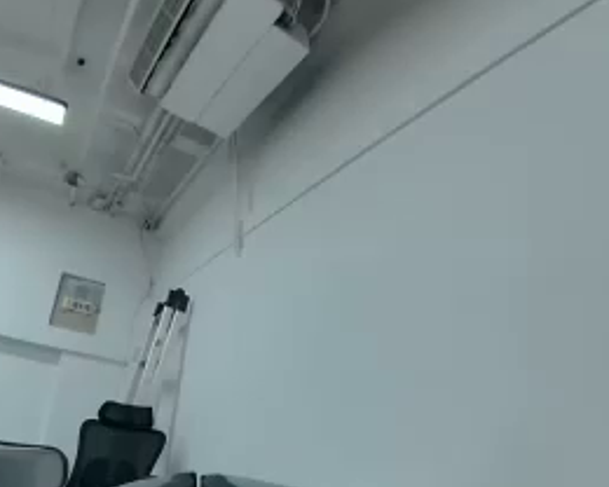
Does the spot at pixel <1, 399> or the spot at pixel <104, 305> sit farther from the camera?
spot at pixel <104, 305>
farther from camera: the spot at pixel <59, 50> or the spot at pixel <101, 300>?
spot at pixel <101, 300>
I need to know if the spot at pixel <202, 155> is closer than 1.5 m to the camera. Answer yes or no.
No
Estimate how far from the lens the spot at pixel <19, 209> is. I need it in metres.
2.77
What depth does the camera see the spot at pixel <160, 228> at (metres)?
3.62
